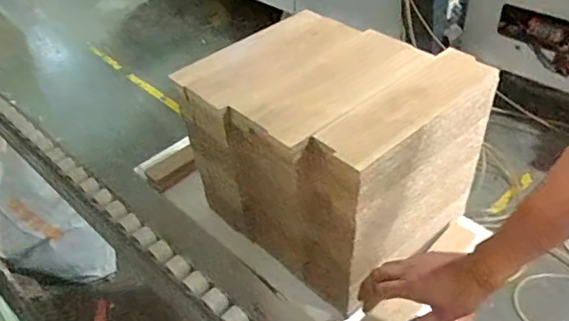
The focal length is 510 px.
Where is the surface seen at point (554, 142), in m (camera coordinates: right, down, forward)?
(1.147, -0.075, 2.184)

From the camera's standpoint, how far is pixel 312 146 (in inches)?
25.81

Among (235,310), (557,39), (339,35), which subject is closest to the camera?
(235,310)

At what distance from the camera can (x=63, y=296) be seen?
5.760 ft

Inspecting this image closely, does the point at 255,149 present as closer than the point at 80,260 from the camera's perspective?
Yes

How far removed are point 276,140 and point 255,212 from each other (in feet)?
0.69

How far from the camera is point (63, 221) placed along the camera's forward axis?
5.727ft

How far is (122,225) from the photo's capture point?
80.4cm

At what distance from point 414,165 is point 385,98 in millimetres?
103

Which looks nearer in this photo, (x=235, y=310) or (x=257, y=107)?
(x=235, y=310)

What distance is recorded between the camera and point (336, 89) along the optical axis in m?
0.74

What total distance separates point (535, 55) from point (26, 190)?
209.8 cm

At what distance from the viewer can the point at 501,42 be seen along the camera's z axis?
224.1cm

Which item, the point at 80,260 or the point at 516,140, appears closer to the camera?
the point at 80,260

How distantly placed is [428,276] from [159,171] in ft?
2.07

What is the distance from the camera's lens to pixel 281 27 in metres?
0.90

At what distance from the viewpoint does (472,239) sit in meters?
0.87

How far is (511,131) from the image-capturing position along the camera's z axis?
2239 mm

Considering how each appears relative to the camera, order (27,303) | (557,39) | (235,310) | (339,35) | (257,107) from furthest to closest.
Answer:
1. (557,39)
2. (27,303)
3. (339,35)
4. (257,107)
5. (235,310)

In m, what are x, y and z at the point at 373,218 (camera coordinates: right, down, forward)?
(0.122, 0.079, 0.697)

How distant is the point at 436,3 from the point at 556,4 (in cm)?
45.6

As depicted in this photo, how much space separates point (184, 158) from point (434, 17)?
5.145 feet

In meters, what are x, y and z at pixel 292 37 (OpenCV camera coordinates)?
(0.013, -0.207, 0.862)
